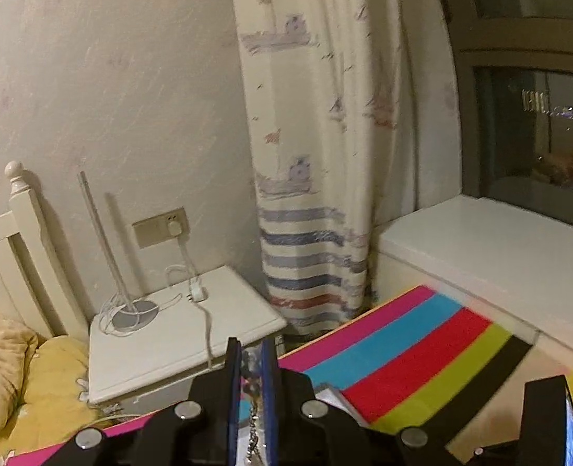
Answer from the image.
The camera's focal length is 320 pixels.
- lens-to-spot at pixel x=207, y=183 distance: 39.9 inches
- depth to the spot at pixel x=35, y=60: 24.5 inches
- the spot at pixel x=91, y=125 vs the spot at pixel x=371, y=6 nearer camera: the spot at pixel x=371, y=6
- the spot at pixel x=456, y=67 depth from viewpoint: 28.6 inches
